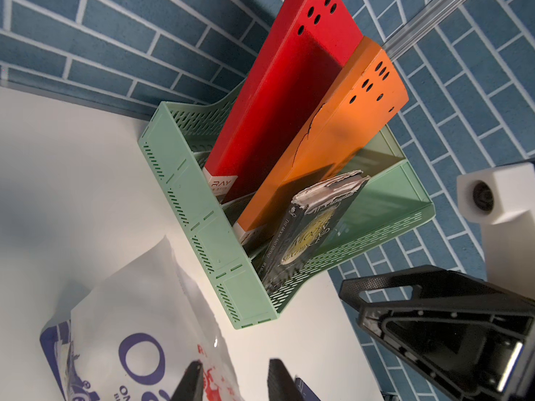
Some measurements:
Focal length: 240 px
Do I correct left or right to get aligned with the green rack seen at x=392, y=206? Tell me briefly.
Right, no doubt.
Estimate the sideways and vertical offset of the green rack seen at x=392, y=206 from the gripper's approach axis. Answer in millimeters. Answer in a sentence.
It's 276 mm to the right and 77 mm down.
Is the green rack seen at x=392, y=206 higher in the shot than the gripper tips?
Yes.
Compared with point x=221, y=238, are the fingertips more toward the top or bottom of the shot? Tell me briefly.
The fingertips are nearer the bottom of the shot than point x=221, y=238.
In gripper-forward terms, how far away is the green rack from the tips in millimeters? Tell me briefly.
334 mm more.
